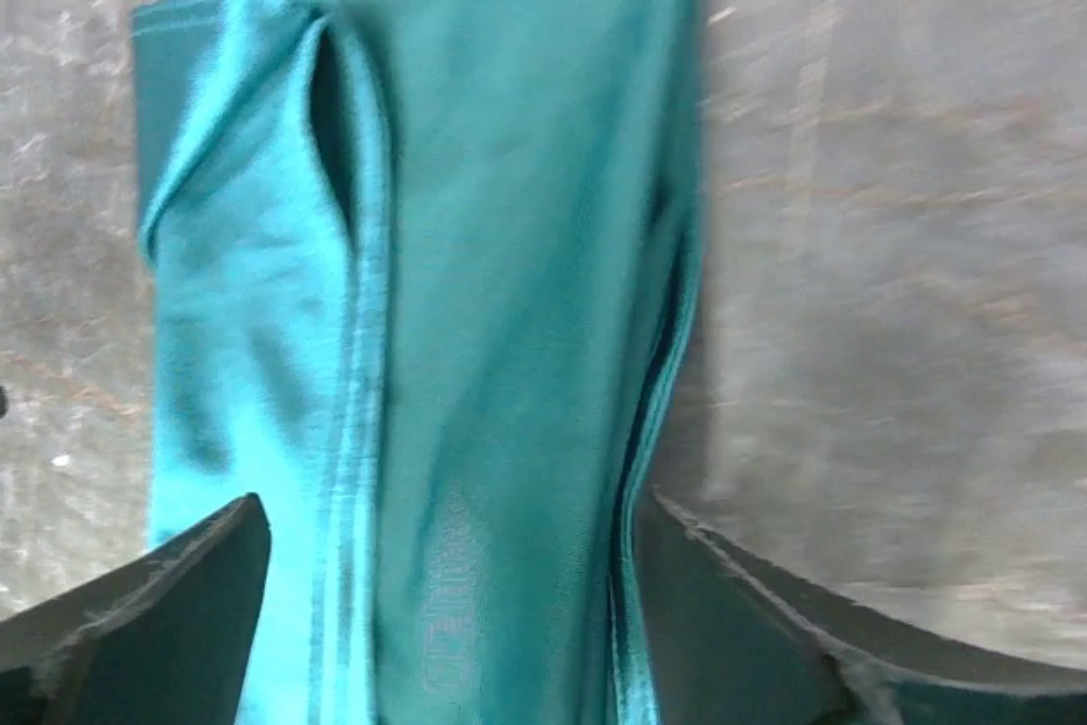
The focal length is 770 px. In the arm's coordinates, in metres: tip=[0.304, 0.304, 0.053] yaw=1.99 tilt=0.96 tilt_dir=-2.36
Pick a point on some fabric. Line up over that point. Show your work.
Fabric: pixel (427, 277)
Going straight down, the gripper lands at: (532, 491)
Gap right in the image ~ -0.028 m
Gap up in the image ~ 0.054 m
Image right, in the arm's axes = (cos(yaw), sin(yaw)) = (cos(1.99), sin(1.99)) = (-0.407, 0.913)
Image up, in the arm's axes = (-sin(yaw), cos(yaw)) = (-0.913, -0.407)
Move = gap right * image right + gap up * image up = -0.028 * (-0.407, 0.913) + 0.054 * (-0.913, -0.407) = (-0.038, -0.048) m
Target = tip + move = (0.304, 0.304) + (-0.038, -0.048) = (0.266, 0.256) m
Distance to move = sqrt((-0.038)**2 + (-0.048)**2) = 0.061 m
Lined up already (within 0.02 m)? 0.061 >= 0.02, so no
